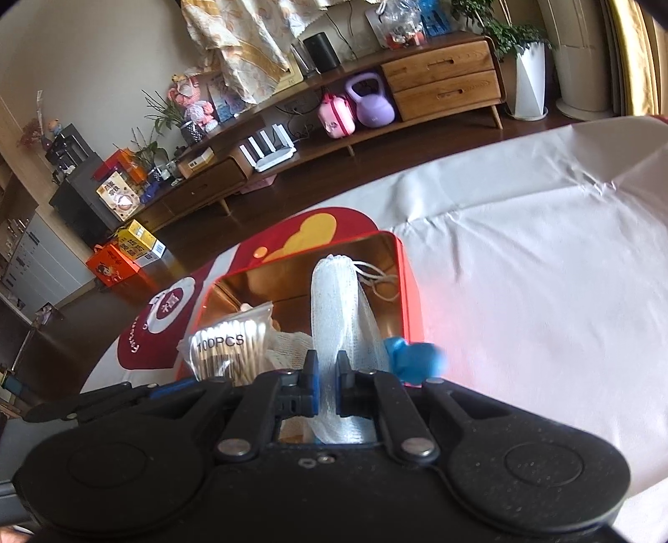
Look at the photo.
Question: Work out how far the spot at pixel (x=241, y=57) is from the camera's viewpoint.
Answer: ~1.170 meters

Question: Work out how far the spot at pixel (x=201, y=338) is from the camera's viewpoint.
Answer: ~0.187 meters

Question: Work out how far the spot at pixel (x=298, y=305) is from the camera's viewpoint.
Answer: ~0.289 meters

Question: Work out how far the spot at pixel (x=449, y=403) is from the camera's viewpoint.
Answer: ~0.073 meters

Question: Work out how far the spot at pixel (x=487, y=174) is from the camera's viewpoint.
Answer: ~0.299 meters

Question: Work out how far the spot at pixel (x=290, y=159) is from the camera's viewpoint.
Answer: ~1.485 meters

